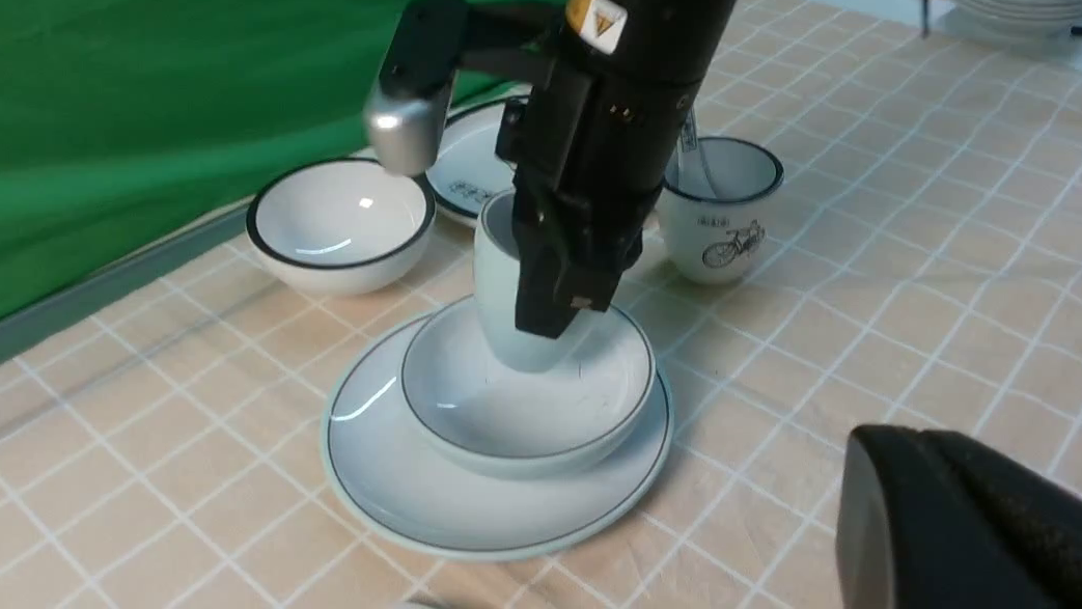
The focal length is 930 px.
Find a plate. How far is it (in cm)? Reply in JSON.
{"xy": [465, 517], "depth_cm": 44.8}
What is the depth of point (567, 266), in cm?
38.0
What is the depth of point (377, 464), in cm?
47.1
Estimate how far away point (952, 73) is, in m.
0.819
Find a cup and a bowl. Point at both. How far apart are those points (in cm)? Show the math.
Cup: pixel (714, 223), depth ≈ 54.5 cm
Bowl: pixel (340, 216), depth ≈ 61.3 cm
Difference across the image ≈ 23.3 cm
Depth difference = 61.3 - 54.5 = 6.8 cm
Distance = √(difference across the image² + depth difference²) = √(23.3² + 6.8²) = 24.3 cm
